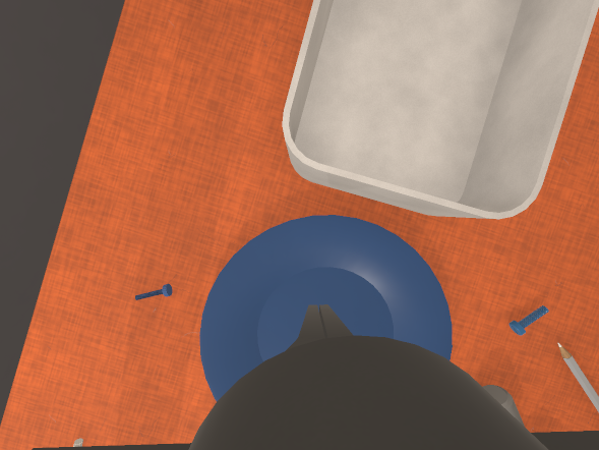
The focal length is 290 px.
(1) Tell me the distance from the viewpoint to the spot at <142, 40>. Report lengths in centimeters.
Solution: approx. 22.3 centimeters
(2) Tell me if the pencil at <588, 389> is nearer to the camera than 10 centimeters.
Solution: no
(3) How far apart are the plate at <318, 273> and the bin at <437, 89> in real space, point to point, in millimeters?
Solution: approx. 171 millimeters
